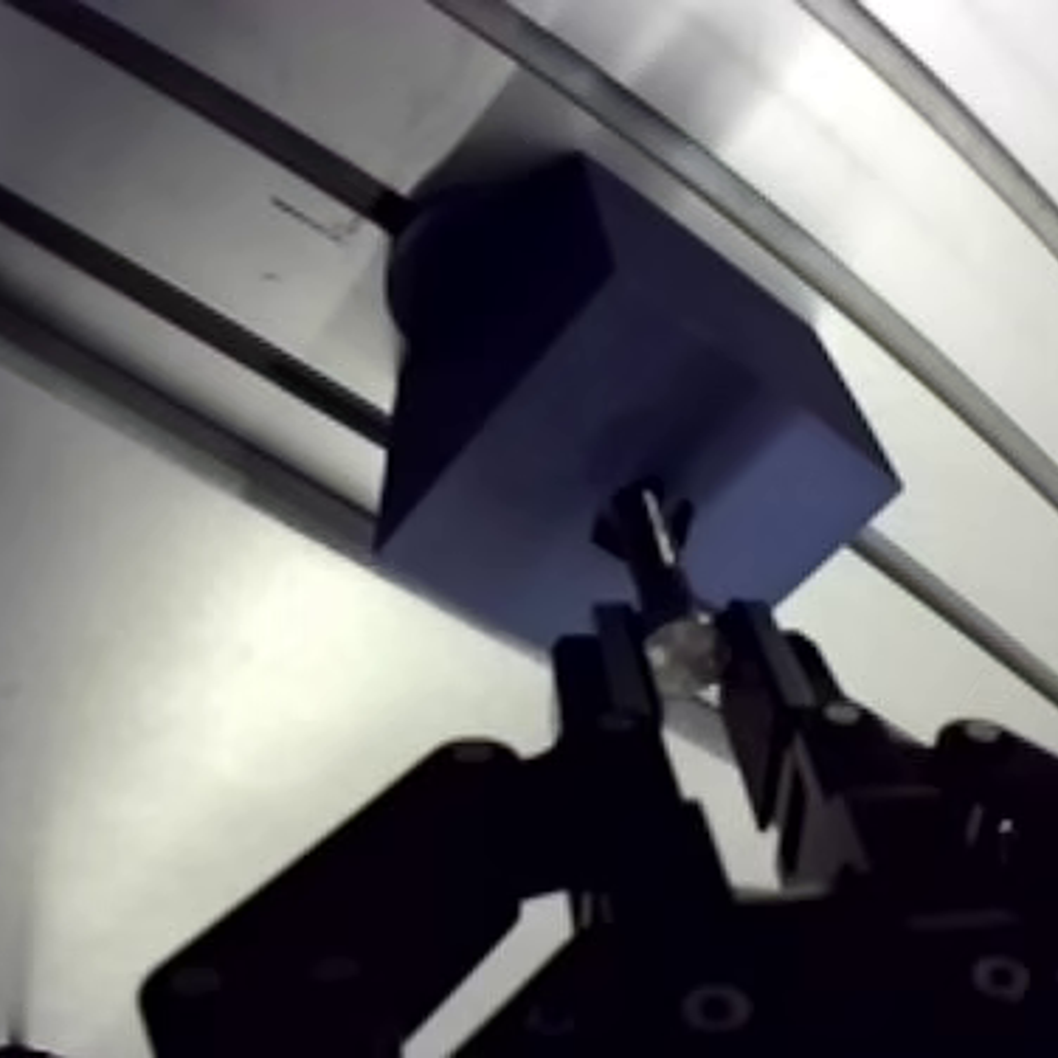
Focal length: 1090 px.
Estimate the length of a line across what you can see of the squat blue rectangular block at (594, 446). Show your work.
Physical size ≈ 11.0 cm
Edge pixels: (386, 283), (784, 595)
Size in the image = √((784 - 386)² + (595 - 283)²) = 506 px
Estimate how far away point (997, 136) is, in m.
0.223
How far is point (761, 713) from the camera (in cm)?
14.9
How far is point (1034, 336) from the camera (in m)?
0.254
